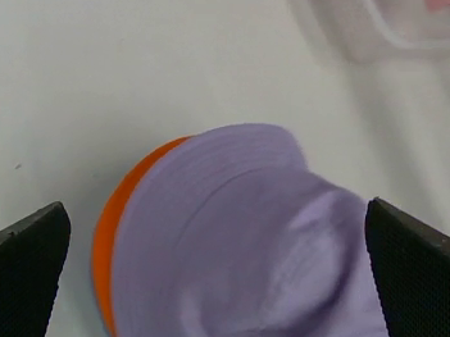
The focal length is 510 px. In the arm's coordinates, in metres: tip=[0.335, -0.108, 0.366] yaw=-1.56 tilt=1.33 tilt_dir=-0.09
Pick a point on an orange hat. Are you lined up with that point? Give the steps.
Orange hat: pixel (107, 247)
Going straight down, the gripper lands at: (69, 324)
Gap right in the picture ≈ 0.006 m
Gap up in the picture ≈ 0.041 m
Picture right, in the arm's axes = (cos(yaw), sin(yaw)) = (cos(-1.56), sin(-1.56)) = (0.011, -1.000)
Picture up, in the arm's axes = (-sin(yaw), cos(yaw)) = (1.000, 0.011)
Move = gap right * picture right + gap up * picture up = 0.006 * (0.011, -1.000) + 0.041 * (1.000, 0.011) = (0.041, -0.006) m
Goal = tip + move = (0.335, -0.108) + (0.041, -0.006) = (0.376, -0.114) m
Distance to move = sqrt(0.041^2 + (-0.006)^2) = 0.041 m
Lined up (within 0.02 m)? 0.041 >= 0.02, so no
